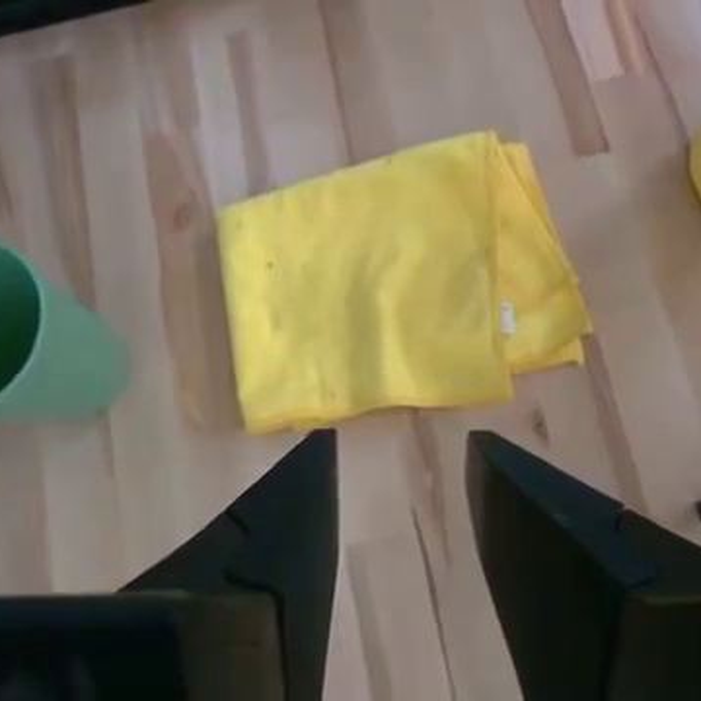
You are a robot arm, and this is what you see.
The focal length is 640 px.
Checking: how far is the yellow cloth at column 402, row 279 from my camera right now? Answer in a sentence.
The depth of the yellow cloth at column 402, row 279 is 39.3 cm.

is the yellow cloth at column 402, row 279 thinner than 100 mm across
nope

